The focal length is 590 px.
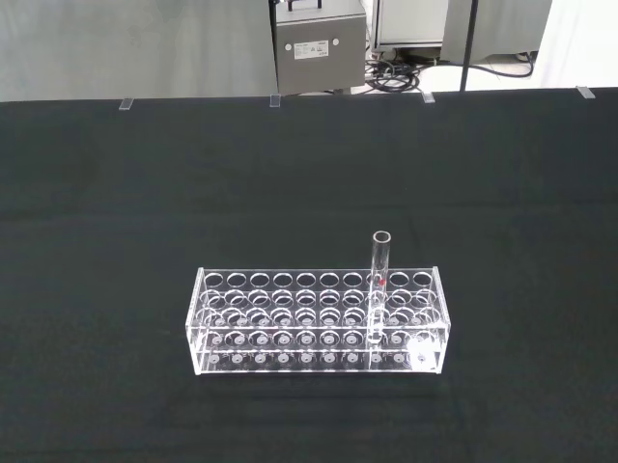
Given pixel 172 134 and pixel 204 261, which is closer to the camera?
pixel 204 261

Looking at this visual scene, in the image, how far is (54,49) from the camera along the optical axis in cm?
171.9

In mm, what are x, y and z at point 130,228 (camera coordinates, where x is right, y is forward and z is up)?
(-238, 779, 6)

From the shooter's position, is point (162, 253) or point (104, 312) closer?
point (104, 312)

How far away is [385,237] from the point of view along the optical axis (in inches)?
20.97

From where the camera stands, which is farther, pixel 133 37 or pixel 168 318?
pixel 133 37

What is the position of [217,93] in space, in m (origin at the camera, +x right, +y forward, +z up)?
(-0.300, 1.885, 0.446)

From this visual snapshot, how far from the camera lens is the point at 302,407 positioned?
0.569 meters

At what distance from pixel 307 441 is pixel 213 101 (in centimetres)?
67.8

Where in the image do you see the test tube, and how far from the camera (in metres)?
(379, 282), 0.561 metres

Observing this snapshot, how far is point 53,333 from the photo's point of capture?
2.112 feet

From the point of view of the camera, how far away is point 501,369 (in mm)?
602

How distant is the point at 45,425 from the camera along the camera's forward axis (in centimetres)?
55.9

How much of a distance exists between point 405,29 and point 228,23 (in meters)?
1.091

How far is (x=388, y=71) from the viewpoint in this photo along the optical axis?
8.778 ft

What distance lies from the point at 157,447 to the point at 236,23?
1.471m

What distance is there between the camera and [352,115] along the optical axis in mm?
1005

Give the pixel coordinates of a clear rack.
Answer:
(319,323)

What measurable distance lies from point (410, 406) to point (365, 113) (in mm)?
577
